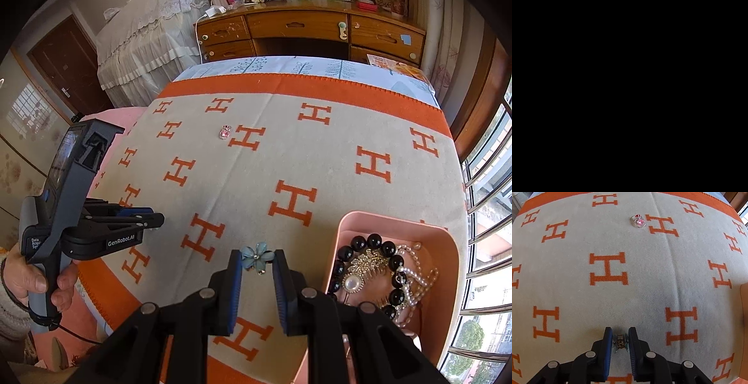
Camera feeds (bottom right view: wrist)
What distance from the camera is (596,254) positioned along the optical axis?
0.496ft

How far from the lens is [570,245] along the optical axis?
154mm

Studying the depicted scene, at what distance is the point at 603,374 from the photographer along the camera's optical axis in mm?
61

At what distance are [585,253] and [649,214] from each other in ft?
0.40

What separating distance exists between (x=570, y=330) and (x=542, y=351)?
2.24 inches

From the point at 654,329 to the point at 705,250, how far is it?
147 millimetres

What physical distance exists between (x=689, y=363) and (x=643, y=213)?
0.21 m

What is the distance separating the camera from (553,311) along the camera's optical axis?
129 millimetres

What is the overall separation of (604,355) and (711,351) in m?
0.15

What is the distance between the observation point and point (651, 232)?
165mm

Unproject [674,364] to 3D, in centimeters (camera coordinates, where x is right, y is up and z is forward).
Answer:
(3.2, -5.2, 7.0)

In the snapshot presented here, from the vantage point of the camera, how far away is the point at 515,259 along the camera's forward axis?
145 mm

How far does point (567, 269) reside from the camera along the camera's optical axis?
0.14m

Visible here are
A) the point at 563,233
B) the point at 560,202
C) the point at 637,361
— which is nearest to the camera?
the point at 637,361

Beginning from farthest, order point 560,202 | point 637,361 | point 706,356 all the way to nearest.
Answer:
1. point 560,202
2. point 706,356
3. point 637,361

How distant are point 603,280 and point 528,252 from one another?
148 mm

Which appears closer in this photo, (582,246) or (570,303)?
(570,303)

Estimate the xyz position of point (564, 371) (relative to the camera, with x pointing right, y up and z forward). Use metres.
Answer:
(-0.042, -0.054, 0.058)

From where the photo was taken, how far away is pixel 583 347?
0.12 meters

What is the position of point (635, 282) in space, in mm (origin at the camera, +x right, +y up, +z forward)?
(7, 7, 144)

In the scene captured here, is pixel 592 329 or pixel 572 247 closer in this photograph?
pixel 592 329

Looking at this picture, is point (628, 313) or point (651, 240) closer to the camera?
point (628, 313)

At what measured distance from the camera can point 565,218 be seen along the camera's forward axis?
0.17 m
